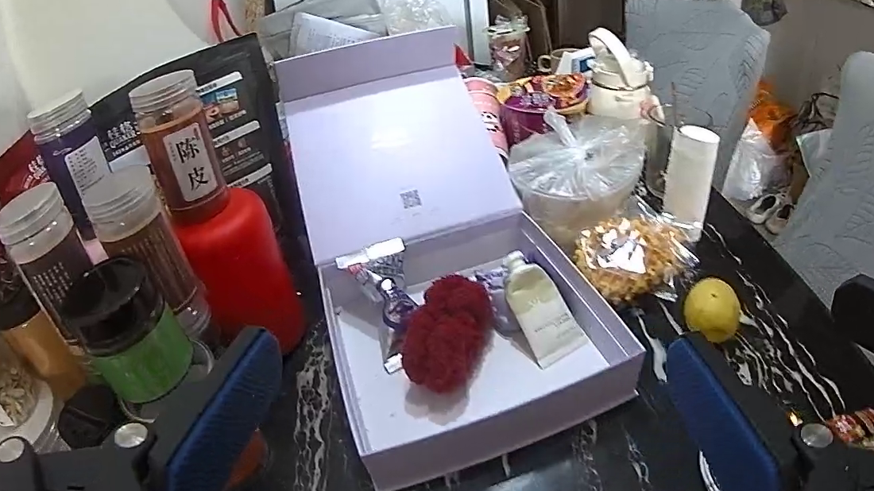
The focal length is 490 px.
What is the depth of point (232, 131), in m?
0.449
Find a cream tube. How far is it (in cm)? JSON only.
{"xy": [543, 318], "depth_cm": 41.3}
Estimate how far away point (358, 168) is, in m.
0.518
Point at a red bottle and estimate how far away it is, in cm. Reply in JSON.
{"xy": [237, 265], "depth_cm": 36.9}
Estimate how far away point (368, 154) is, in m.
0.529
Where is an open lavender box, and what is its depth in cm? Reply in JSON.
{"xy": [494, 449], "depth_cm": 32.6}
